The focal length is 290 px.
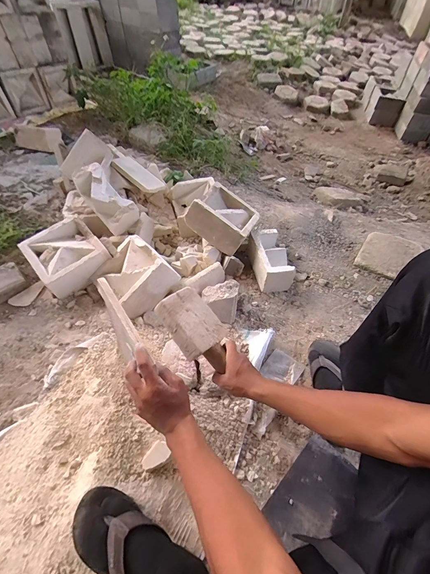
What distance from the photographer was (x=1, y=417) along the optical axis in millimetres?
726

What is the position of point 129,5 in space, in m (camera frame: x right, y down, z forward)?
(-0.549, -1.850, 2.121)

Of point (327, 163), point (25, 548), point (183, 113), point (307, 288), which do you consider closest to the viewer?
point (25, 548)

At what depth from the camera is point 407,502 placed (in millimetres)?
334

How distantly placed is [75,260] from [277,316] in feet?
2.133

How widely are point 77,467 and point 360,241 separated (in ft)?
3.718

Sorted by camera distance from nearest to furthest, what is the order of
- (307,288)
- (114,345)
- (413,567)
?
(413,567)
(114,345)
(307,288)

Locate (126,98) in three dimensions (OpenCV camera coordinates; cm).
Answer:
(-43.2, -93.8, 157.6)

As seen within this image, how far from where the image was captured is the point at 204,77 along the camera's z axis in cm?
245.8

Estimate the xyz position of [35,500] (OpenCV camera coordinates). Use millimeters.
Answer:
(-350, 420, 576)

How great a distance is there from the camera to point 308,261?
1058 millimetres

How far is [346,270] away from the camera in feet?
3.336

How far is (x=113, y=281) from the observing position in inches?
36.09

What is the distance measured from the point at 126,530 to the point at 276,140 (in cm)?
230.1

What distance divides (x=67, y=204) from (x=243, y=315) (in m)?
0.735

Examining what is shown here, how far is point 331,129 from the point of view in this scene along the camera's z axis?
241.3 centimetres

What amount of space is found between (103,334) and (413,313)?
74.4 centimetres

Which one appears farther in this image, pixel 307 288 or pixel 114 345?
pixel 307 288

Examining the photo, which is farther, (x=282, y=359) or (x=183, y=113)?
(x=183, y=113)

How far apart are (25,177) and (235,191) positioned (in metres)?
0.939

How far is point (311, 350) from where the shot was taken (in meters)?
0.796

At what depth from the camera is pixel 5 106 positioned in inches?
66.70
